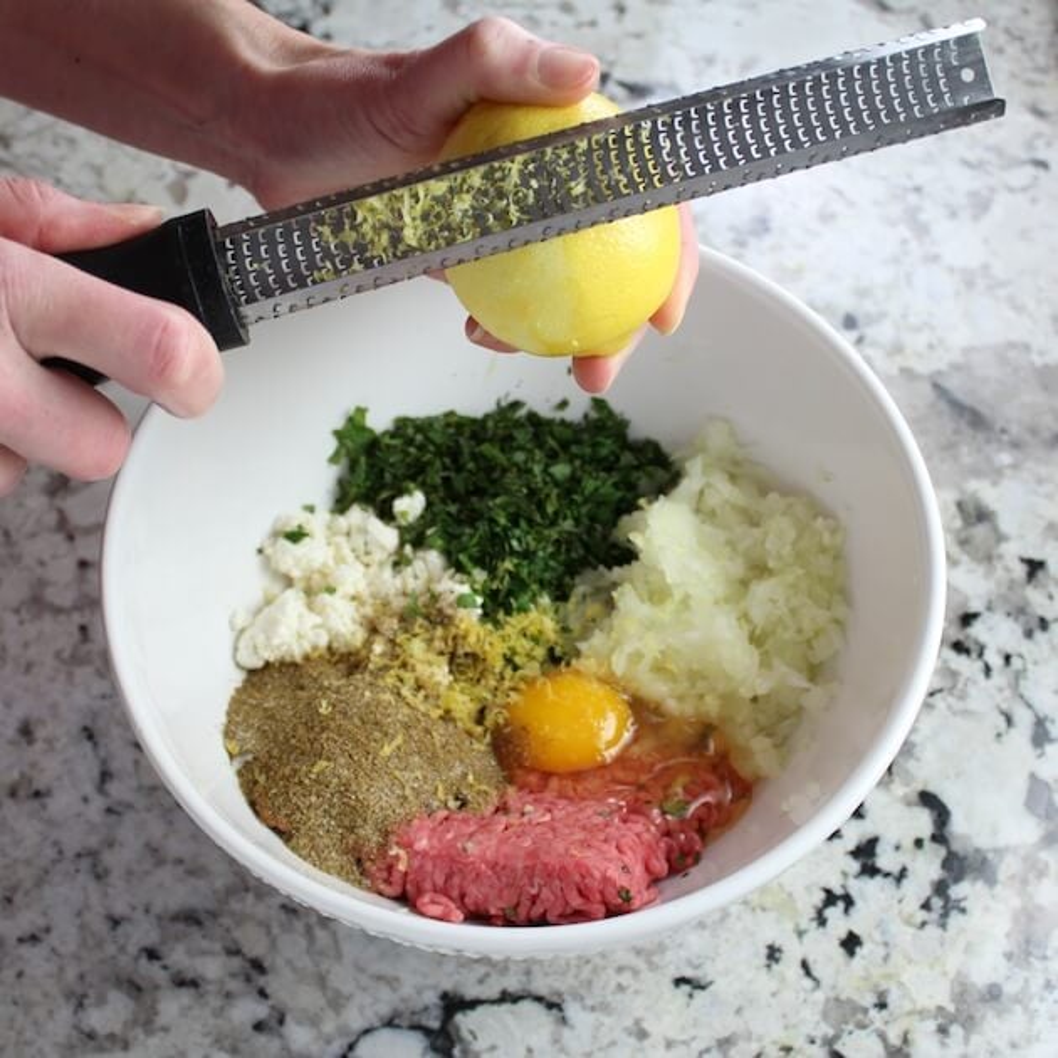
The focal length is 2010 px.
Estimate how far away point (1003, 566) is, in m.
0.726
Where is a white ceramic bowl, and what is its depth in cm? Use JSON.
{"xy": [425, 371], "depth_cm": 71.7}
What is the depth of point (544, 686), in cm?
67.5
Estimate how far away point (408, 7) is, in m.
0.862
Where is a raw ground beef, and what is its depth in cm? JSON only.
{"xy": [565, 840], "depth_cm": 62.2}
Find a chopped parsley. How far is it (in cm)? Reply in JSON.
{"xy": [506, 492], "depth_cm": 70.6}
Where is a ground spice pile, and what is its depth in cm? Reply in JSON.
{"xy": [346, 761], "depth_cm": 64.1}
